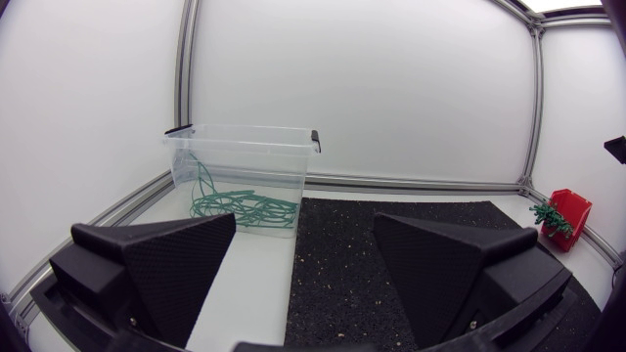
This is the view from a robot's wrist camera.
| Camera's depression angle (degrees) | 20 |
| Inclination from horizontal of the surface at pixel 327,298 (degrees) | 0 |
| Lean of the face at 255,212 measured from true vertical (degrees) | 2 |
